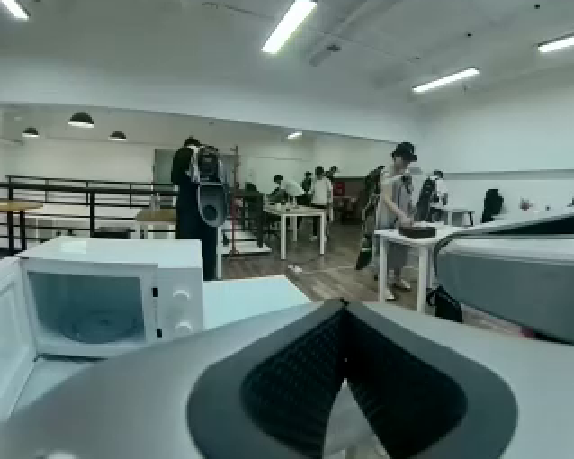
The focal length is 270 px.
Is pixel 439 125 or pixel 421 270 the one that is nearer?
pixel 421 270

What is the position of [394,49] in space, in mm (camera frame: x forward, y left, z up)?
(3471, -1663, 2868)

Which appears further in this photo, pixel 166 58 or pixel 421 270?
pixel 166 58

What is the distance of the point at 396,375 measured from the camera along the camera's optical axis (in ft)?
0.255

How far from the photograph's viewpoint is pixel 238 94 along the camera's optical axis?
160.32 inches

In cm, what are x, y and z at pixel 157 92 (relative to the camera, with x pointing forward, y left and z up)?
(369.5, 204.2, 195.3)

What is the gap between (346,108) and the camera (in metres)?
4.739

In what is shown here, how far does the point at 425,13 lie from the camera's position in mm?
2451

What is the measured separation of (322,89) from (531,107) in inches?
151.11

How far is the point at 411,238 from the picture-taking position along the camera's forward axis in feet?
7.130

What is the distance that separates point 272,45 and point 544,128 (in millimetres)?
4500

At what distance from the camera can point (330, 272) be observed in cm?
372.5

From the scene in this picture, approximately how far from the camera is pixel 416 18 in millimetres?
2609

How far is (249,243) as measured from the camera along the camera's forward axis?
488.2 centimetres

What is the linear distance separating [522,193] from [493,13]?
3.048 metres

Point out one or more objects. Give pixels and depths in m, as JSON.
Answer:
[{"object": "white microwave", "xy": [112, 297], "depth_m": 0.606}]

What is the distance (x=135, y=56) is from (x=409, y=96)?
17.547ft

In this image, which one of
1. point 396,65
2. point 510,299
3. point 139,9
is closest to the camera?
point 510,299
